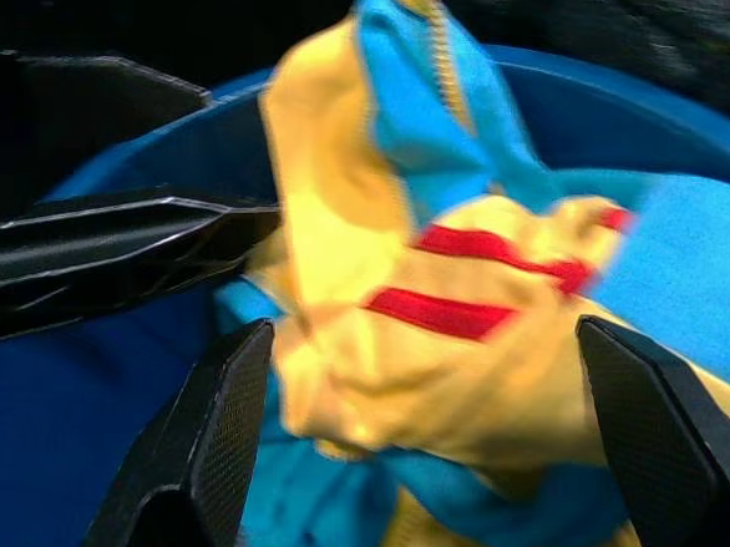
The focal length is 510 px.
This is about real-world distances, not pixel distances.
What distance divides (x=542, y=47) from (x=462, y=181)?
6.8 centimetres

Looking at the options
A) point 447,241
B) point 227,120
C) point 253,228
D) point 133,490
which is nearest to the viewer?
point 133,490

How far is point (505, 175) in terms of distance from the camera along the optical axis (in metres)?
0.190

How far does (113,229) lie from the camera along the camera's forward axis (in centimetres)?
10.4

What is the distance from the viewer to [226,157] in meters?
0.236

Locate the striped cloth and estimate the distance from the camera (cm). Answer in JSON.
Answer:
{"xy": [460, 300], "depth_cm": 13.5}

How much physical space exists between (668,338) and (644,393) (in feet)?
0.114

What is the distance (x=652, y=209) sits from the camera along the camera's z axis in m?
0.124

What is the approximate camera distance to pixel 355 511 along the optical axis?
201 mm

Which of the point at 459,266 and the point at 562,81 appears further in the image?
the point at 562,81

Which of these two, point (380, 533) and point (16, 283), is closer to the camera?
point (16, 283)

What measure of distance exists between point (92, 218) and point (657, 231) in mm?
127

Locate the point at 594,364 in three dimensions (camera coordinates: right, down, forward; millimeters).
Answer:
(46, 18, 101)

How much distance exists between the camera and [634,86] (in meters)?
0.178

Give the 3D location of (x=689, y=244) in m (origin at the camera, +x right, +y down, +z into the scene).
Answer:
(0.077, -0.007, 0.117)

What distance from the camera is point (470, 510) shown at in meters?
0.173

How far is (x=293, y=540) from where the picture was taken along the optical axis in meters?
0.208

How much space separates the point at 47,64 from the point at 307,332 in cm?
10.6
